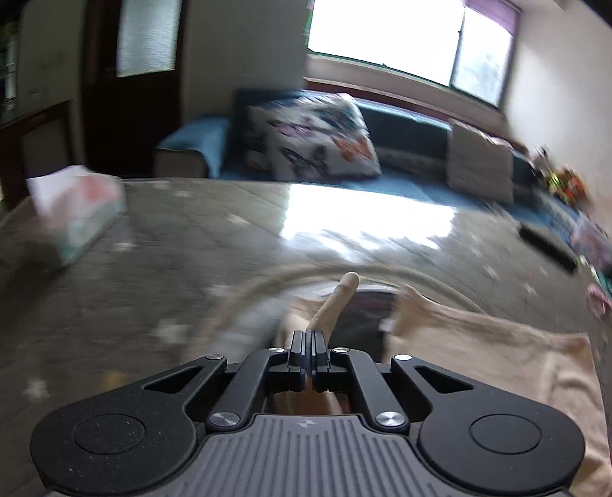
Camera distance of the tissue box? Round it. 23cm.
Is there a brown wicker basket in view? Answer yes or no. No.
